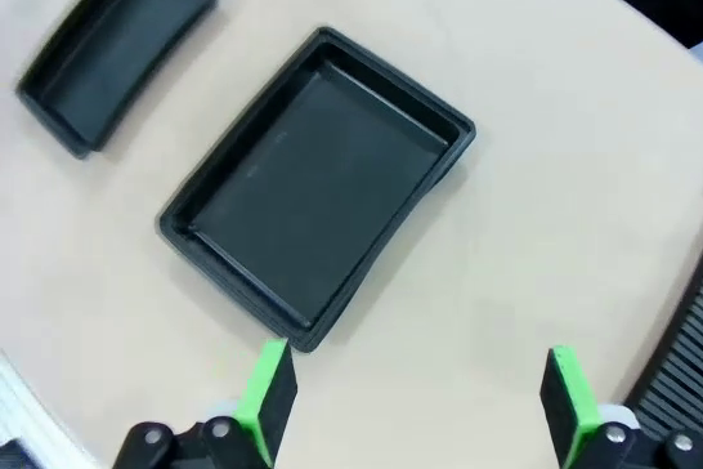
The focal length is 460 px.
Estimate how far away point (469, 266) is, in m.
0.316
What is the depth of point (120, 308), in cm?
30.1
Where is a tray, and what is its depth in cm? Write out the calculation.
Pixel: (287, 213)
Edges: (229, 293), (396, 71)
Apparent size = √((396 - 229)² + (293 - 71)²) = 278 px
Actual size ≈ 18.6 cm
Distance from the camera = focal length · actual size / apparent size = 460 · 18.6 / 278 = 30.8 cm
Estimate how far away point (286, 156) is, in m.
0.322
